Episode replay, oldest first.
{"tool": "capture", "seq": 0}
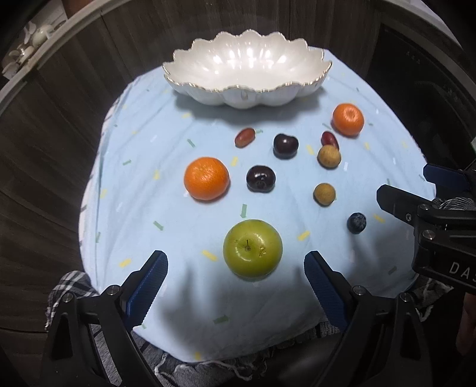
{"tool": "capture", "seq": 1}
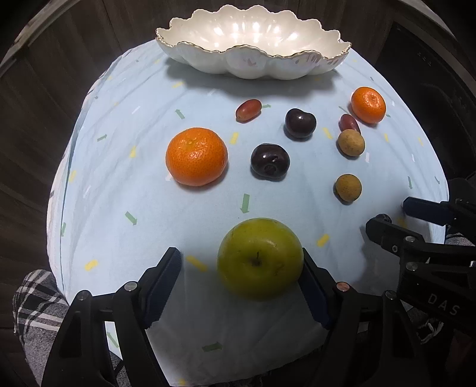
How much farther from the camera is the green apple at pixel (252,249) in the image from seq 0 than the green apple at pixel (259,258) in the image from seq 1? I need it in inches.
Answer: 1.9 inches
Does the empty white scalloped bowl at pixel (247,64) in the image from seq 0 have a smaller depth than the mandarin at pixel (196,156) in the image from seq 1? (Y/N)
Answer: N
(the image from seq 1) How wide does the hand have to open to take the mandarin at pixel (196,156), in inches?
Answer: 1.8 inches
